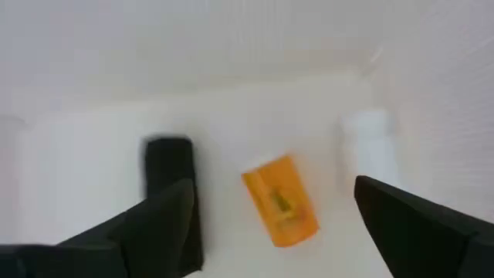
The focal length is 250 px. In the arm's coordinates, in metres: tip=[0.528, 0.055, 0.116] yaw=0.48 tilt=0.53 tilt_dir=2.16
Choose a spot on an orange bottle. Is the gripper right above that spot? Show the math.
Orange bottle: pixel (279, 200)
Going straight down, the gripper lands at: (270, 185)
Gap right in the image ≈ 0.007 m
Gap up in the image ≈ -0.012 m
Image right, in the arm's axes = (cos(yaw), sin(yaw)) = (cos(0.48), sin(0.48)) = (0.887, 0.462)
Image up, in the arm's axes = (-sin(yaw), cos(yaw)) = (-0.462, 0.887)
Move = gap right * image right + gap up * image up = 0.007 * (0.887, 0.462) + (-0.012) * (-0.462, 0.887) = (0.012, -0.007) m
Goal = tip + move = (0.528, 0.055) + (0.012, -0.007) = (0.540, 0.048) m
Length of the move = sqrt(0.012^2 + (-0.007)^2) = 0.014 m
Lined up (within 0.02 m)? 0.014 < 0.02, so yes
